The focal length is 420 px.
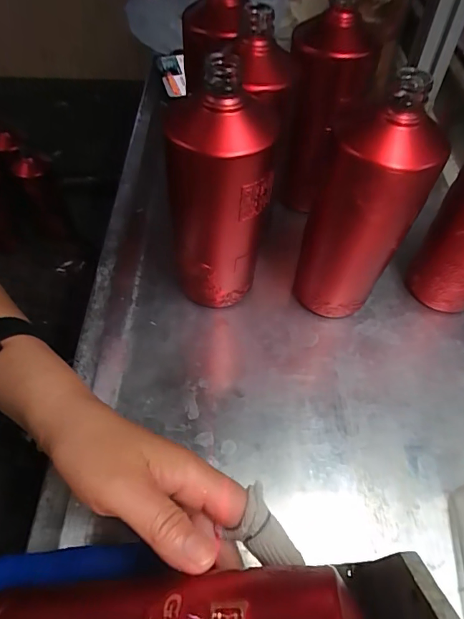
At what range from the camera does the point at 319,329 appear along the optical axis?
16.64 inches

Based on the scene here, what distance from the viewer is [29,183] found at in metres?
0.926

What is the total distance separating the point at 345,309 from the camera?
41.3cm

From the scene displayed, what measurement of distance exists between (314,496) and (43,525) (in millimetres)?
201

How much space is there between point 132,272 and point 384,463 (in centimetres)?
30.0

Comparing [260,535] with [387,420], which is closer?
[260,535]

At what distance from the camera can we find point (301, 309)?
0.433m

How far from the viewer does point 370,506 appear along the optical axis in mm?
326

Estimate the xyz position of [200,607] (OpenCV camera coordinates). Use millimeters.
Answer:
(-13, 128, 181)

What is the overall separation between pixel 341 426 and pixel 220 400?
106 millimetres

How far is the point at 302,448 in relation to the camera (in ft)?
1.143

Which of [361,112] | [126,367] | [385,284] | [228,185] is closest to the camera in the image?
[228,185]

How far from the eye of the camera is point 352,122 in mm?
345

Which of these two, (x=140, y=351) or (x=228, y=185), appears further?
(x=140, y=351)

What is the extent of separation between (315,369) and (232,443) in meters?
0.105

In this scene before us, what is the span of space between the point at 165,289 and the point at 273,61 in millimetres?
233

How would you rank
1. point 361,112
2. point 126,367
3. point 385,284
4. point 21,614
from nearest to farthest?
1. point 21,614
2. point 361,112
3. point 126,367
4. point 385,284

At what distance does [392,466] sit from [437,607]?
0.508ft

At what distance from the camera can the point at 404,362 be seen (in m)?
0.397

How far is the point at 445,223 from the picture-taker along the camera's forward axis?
0.384m

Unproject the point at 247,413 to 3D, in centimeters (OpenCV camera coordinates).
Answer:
(1.3, 9.0, 36.2)

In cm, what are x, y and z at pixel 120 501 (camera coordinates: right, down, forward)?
(-5.4, 9.3, 20.4)

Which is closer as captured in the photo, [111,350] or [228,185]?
[228,185]
